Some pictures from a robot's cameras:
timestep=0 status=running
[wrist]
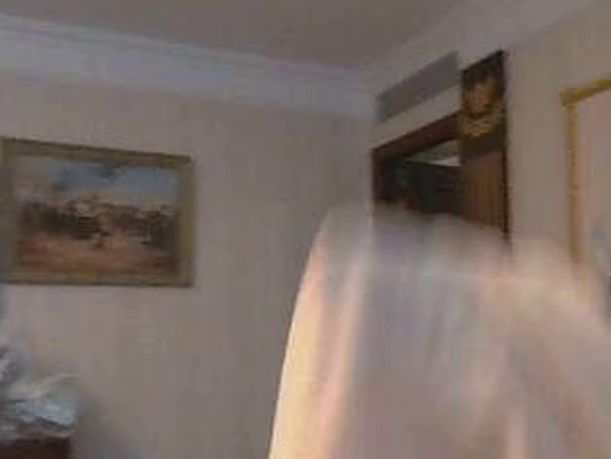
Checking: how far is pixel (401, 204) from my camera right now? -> 13.5 ft
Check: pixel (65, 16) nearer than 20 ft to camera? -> Yes
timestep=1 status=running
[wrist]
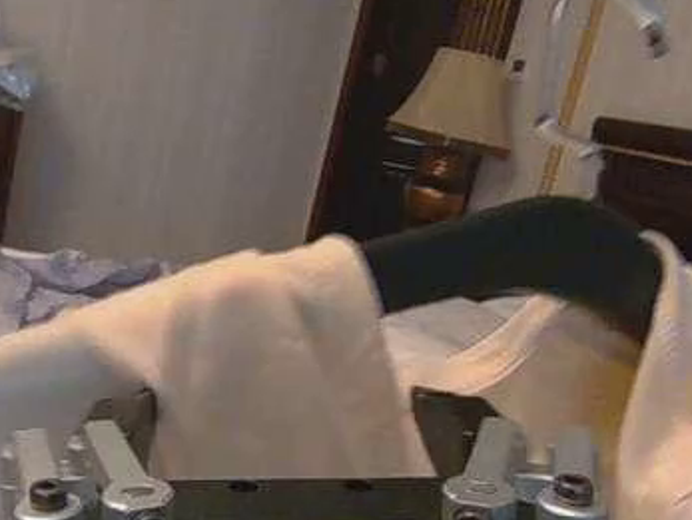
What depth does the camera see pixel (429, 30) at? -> 12.4 ft
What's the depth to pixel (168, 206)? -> 12.2 ft
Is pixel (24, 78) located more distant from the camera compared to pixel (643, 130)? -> Yes
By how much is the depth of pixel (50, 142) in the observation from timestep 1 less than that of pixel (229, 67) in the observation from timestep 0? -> 2.0 ft
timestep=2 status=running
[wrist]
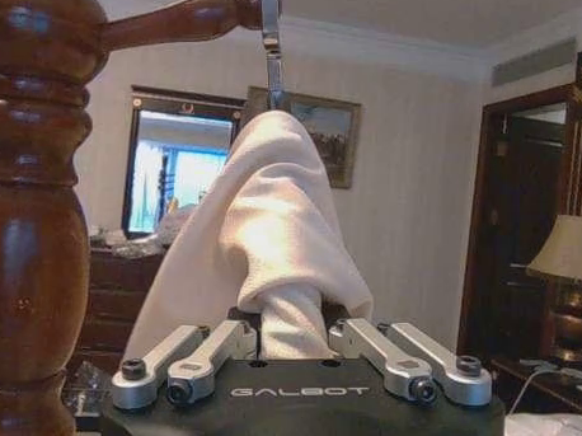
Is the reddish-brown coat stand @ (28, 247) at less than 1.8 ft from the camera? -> Yes
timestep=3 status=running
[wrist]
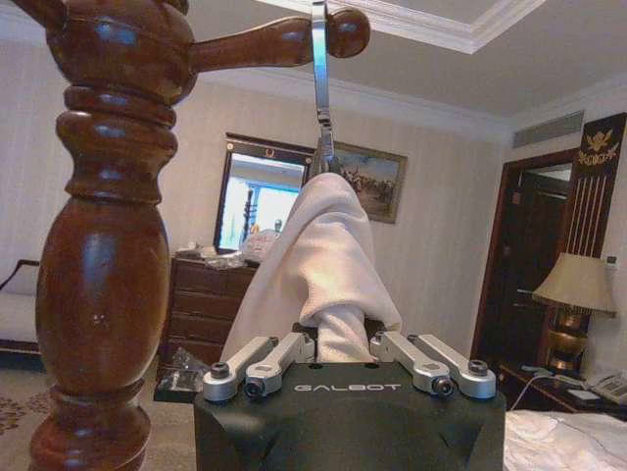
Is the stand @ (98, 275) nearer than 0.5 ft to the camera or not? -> No
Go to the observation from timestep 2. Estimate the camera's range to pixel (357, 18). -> 10.8 ft
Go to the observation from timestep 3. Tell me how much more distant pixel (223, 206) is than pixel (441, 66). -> 1.4 ft
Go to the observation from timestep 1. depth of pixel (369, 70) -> 12.8 ft
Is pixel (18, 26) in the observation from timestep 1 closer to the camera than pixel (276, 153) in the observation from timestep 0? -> Yes
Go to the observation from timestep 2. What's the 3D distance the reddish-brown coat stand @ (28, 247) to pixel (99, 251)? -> 8.5 ft
